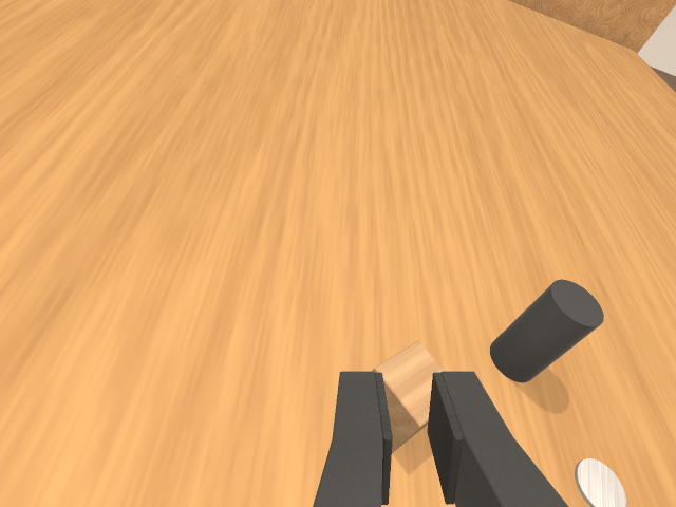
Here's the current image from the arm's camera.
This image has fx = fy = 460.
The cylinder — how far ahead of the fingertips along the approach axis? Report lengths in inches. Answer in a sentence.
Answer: To be level with the cylinder, the gripper must still advance 3 inches.
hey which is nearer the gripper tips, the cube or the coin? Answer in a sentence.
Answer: From the fingertips, the nearer of the cube and the coin is the cube.
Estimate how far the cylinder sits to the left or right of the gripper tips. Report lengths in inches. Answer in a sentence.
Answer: With respect to the gripper tips, the lateral displacement of the cylinder is 3 inches to the right.
